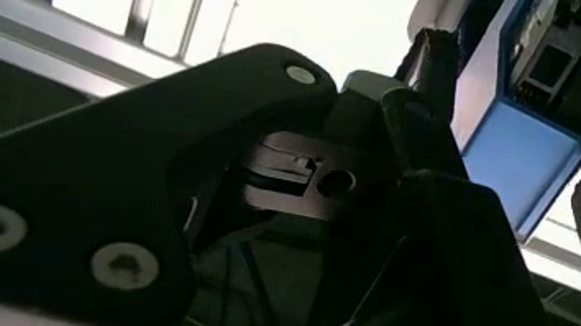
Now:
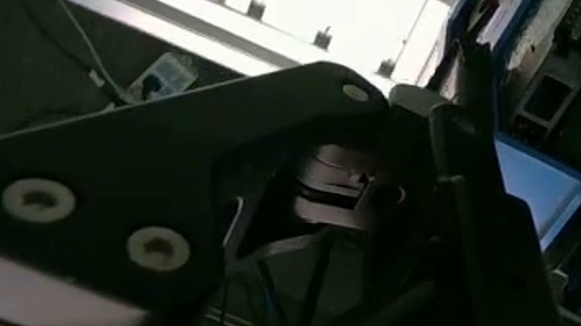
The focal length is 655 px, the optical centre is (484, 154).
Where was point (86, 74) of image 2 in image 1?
hidden
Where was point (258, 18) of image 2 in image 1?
hidden
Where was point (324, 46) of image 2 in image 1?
hidden
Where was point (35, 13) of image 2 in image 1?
hidden
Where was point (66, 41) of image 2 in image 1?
hidden
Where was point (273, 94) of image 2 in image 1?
on the gripper
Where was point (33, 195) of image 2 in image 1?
on the gripper
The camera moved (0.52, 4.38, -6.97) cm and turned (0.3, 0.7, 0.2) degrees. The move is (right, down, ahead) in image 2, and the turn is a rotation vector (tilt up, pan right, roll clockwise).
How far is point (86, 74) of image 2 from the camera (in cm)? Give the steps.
Same point in image 1: hidden, so can't triangulate
Estimated depth ≈ 127.2 cm
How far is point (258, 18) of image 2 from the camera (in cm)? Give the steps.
Same point in image 1: hidden, so can't triangulate
Estimated depth ≈ 37.1 cm
